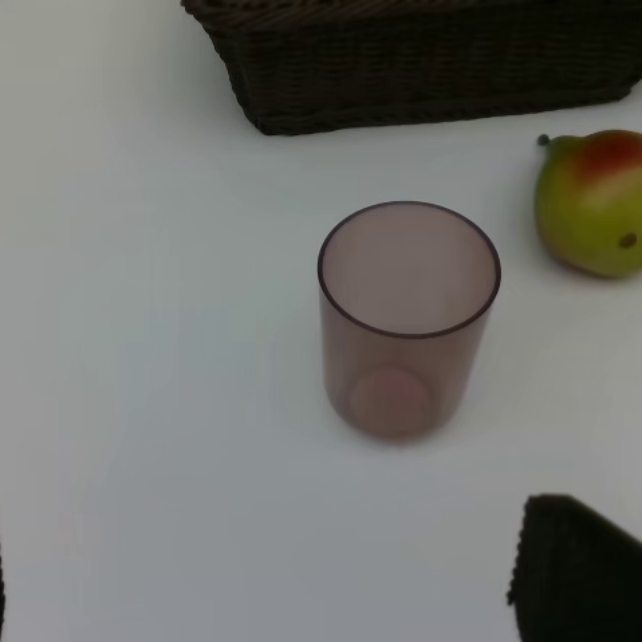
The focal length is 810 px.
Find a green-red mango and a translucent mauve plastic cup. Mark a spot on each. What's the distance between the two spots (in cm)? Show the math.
Green-red mango: pixel (598, 201), depth ≈ 35.6 cm
Translucent mauve plastic cup: pixel (410, 321), depth ≈ 34.0 cm
Gap in the image plane ≈ 9.9 cm
Depth gap = 35.6 − 34.0 = 1.6 cm
Total distance = √(gap in the image plane² + depth gap²) = √(9.9² + 1.6²) = 10.0 cm
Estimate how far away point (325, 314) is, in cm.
30.6
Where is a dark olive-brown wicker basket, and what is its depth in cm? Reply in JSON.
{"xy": [416, 66], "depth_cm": 41.1}
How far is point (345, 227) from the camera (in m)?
0.309
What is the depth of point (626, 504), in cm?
32.7
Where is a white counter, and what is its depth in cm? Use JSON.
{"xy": [69, 334], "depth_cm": 40.8}
